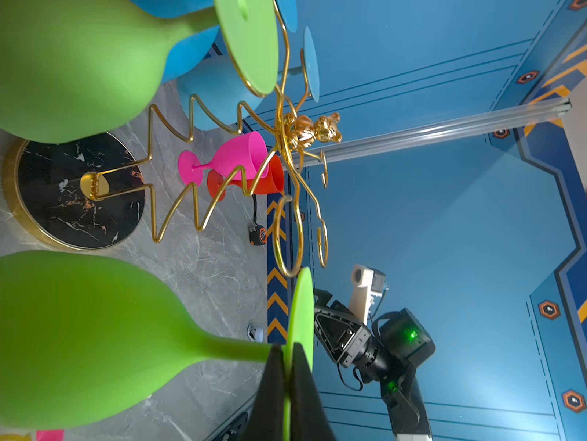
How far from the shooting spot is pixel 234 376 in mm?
615

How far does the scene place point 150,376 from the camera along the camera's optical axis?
0.112 metres

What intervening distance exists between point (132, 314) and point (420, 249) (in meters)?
0.835

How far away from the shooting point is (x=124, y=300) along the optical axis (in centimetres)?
11.7

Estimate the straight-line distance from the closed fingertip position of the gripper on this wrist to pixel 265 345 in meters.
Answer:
0.021

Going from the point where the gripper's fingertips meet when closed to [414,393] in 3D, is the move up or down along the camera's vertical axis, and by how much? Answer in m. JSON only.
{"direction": "down", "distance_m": 0.211}

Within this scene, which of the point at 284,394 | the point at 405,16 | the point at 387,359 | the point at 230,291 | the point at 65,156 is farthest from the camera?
the point at 230,291

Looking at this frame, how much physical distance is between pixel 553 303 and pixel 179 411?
3.041ft

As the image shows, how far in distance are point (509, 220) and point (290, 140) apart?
82.6cm

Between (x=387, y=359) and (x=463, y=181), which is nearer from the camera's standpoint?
(x=387, y=359)

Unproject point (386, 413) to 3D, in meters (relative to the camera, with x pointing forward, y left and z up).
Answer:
(0.730, -0.267, -0.521)

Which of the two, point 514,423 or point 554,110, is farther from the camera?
point 554,110

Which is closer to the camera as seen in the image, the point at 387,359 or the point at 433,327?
the point at 387,359

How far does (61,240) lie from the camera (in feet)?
0.898

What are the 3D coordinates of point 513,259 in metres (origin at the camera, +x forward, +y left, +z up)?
(0.720, -0.623, -0.103)

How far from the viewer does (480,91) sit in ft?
2.283

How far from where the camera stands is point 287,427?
0.229ft

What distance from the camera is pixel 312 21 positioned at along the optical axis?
1.619 ft

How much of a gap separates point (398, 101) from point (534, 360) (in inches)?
29.00

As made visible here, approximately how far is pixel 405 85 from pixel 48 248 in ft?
2.593

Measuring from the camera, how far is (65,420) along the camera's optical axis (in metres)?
0.105

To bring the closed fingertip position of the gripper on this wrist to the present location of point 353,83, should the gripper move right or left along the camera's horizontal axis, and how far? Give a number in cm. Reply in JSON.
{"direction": "right", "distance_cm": 16.0}

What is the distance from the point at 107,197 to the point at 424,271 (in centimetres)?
81.8

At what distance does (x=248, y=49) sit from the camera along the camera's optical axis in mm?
120

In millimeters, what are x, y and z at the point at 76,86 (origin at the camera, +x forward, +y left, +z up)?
(129, 118, 68)

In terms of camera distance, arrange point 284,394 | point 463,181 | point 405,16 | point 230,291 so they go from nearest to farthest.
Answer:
point 284,394 → point 405,16 → point 230,291 → point 463,181

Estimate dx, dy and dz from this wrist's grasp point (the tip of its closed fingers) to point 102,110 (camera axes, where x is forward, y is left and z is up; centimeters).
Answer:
(4.7, 11.0, 11.0)
